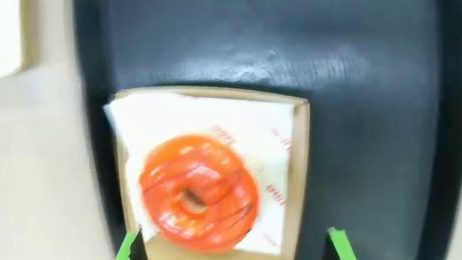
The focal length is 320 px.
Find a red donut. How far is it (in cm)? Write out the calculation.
Location: (199, 191)
Opposite edges: (163, 143), (235, 245)
Size in the image = sqrt((235 - 163)**2 + (245 - 143)**2) = 125 px
Actual size ~ 9.0 cm
Distance = focal length * actual size / size in the image = 320 * 9.0 / 125 = 23.0 cm
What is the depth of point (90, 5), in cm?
22.3
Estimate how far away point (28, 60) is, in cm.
26.8
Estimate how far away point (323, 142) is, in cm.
22.5
